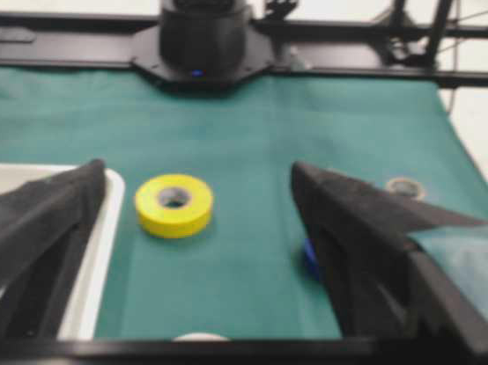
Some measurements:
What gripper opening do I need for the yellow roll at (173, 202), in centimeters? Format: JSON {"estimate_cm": 7.5}
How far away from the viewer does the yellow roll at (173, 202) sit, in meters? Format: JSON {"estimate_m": 0.576}
